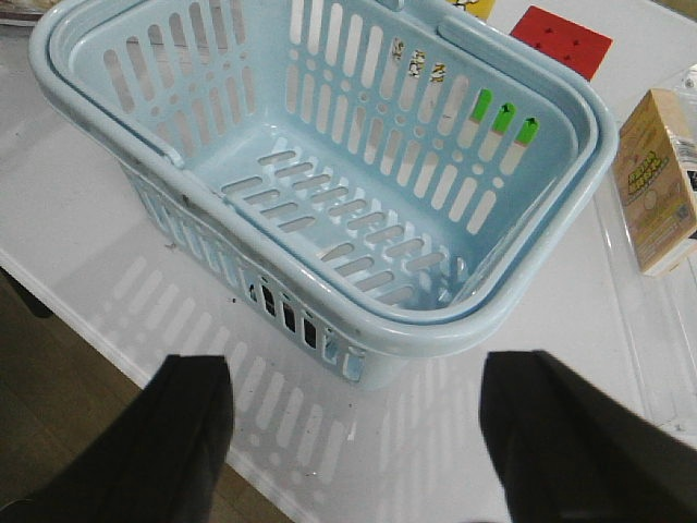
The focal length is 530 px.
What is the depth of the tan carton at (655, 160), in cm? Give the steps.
Real span ≈ 17.3 cm
Opposite edges: (655, 88), (655, 274)
Span in the image = 274 − 88 = 186 px
Depth = focal length × real span / span in the image = 530 × 17.3 / 186 = 49.3 cm
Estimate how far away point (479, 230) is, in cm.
45.3
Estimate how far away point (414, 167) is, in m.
0.458
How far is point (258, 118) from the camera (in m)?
0.519
